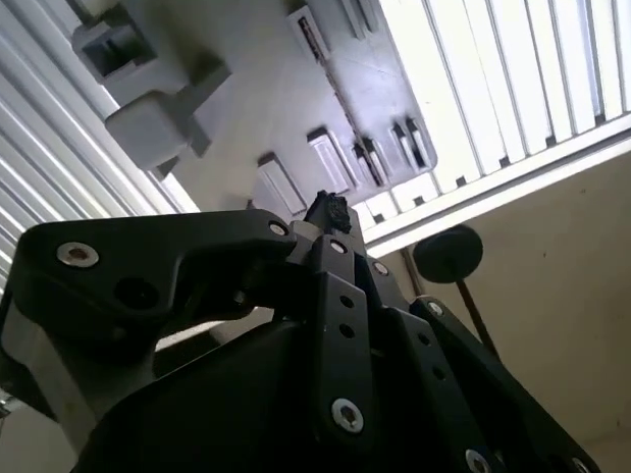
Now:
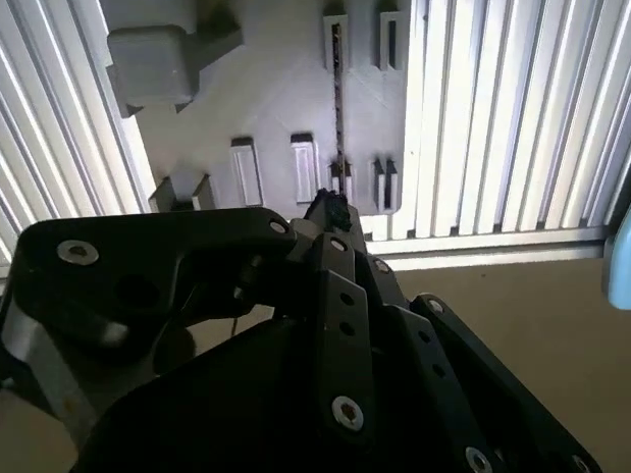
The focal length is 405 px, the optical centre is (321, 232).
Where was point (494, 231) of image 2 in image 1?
[549, 145]
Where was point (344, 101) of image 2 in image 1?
[340, 84]
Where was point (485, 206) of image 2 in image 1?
[527, 124]
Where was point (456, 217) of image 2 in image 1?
[502, 147]
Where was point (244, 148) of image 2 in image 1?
[269, 164]
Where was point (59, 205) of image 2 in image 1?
hidden
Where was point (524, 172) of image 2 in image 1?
[556, 73]
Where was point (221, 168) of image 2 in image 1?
[260, 189]
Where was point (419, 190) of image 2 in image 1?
[450, 135]
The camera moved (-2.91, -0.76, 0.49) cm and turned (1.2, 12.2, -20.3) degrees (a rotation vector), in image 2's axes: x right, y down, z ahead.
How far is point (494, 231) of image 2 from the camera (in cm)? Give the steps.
In image 1: (549, 145)
Lens distortion: small
Corrected for the turn = (549, 145) rotated by (-1.2, -12.2, 20.3) degrees = (460, 223)
Disparity in x = 460 - 494 = -34 px
Pixels from centre = 460 - 321 = 139 px
Depth = (focal length * move right - pixels from centre * move ahead) / disparity = (405 * (-2.91) - 139 * 0.49) / (-34) = (-1178.55 - 68.11) / (-34) = -1246.66 / (-34) = 36.7 cm
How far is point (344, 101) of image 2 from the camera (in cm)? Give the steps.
In image 1: (340, 84)
Lens distortion: small
Corrected for the turn = (340, 84) rotated by (-1.2, -12.2, 20.3) degrees = (304, 94)
Disparity in x = 304 - 344 = -40 px
Pixels from centre = 304 - 321 = -17 px
Depth = (focal length * move right - pixels from centre * move ahead) / disparity = (405 * (-2.91) - (-17) * 0.49) / (-40) = (-1178.55 - (-8.33)) / (-40) = -1170.22 / (-40) = 29.3 cm
